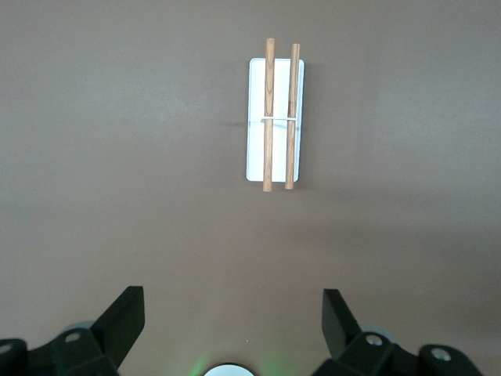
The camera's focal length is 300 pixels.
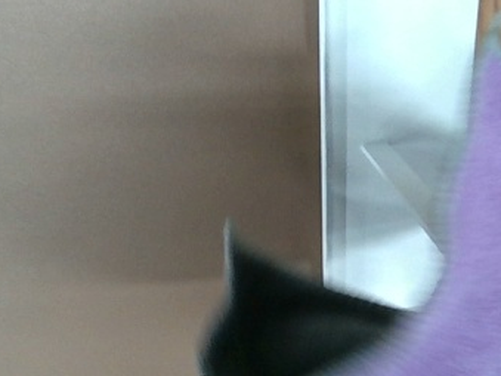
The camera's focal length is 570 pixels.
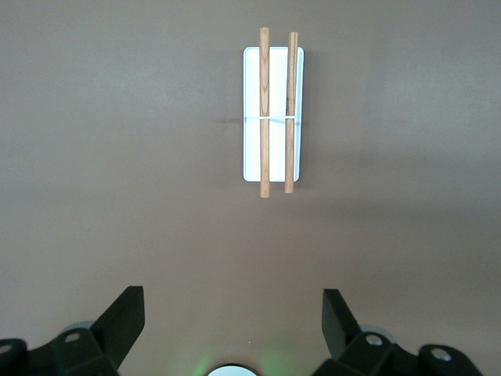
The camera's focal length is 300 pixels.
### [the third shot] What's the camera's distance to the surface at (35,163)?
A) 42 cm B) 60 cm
B) 60 cm

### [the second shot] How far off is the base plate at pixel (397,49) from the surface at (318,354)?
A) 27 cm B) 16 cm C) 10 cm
B) 16 cm

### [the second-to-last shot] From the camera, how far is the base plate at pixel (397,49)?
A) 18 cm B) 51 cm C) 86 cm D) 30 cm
D) 30 cm

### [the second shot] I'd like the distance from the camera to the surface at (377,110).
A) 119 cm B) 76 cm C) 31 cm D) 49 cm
C) 31 cm

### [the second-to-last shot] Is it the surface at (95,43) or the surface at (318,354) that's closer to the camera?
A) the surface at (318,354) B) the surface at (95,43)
A) the surface at (318,354)

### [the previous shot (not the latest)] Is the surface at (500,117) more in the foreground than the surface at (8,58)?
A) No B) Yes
B) Yes

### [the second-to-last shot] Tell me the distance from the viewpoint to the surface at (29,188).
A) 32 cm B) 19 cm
A) 32 cm

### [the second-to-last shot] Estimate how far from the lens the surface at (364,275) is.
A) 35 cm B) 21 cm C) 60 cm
A) 35 cm

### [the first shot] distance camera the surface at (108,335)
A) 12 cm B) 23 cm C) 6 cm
A) 12 cm

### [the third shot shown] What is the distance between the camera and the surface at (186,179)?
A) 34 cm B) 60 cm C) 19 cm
B) 60 cm

